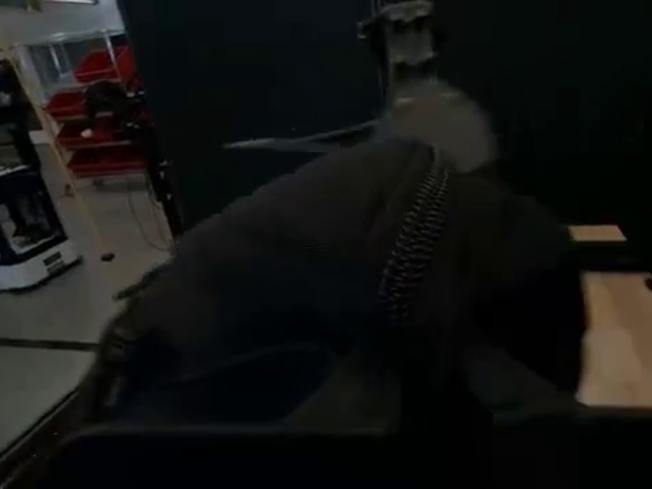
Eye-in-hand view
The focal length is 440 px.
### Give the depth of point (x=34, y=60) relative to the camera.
Roughly 4.395 metres from the viewpoint.

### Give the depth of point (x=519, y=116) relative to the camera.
Roughly 0.848 metres from the viewpoint.

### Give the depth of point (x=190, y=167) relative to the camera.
Roughly 1.602 metres from the viewpoint.

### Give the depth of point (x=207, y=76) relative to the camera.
Roughly 1.425 metres from the viewpoint.

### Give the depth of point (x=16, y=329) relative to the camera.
Roughly 2.738 metres from the viewpoint.

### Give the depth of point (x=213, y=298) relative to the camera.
Roughly 0.106 metres from the viewpoint.

